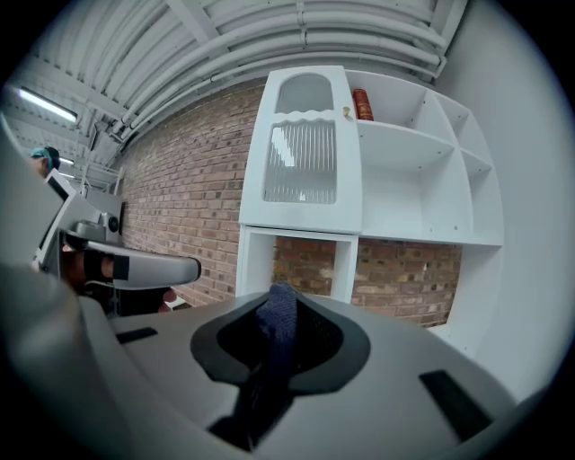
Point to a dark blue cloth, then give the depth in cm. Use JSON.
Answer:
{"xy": [277, 326], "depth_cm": 6.7}

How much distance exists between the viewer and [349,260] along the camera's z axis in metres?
0.299

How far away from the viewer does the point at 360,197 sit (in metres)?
0.278

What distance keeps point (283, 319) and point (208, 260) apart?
0.811 m

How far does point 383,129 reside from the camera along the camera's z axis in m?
0.299

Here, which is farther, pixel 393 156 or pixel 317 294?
pixel 317 294

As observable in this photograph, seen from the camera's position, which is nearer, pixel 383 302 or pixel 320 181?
pixel 320 181

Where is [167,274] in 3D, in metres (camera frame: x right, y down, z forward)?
(-0.099, 0.040, 0.088)

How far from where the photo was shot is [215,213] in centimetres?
73.7

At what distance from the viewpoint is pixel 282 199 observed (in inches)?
12.73

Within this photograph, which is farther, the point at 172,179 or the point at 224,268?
the point at 172,179

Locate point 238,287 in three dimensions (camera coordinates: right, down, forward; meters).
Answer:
(-0.131, 0.164, 0.342)

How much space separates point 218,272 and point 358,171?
79.9 cm

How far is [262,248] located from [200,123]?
1.220 metres

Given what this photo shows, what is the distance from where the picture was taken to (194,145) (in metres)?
0.844

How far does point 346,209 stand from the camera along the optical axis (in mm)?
284

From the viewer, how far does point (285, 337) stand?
0.065 meters

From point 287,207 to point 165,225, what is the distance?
1070mm
